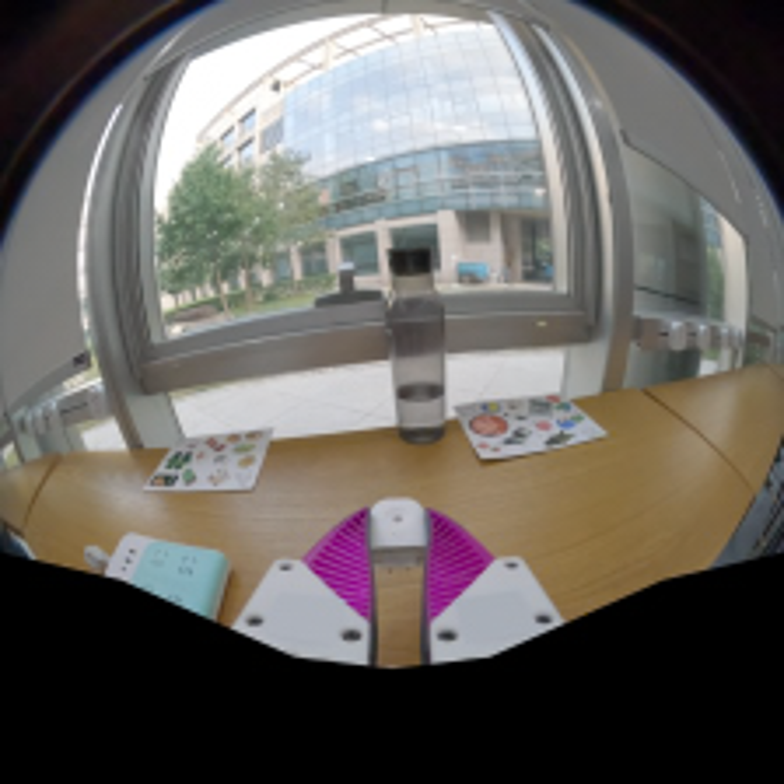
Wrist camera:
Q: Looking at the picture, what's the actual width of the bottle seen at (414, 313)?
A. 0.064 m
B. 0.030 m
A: A
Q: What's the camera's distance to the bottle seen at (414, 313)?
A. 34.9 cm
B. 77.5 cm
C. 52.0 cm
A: A
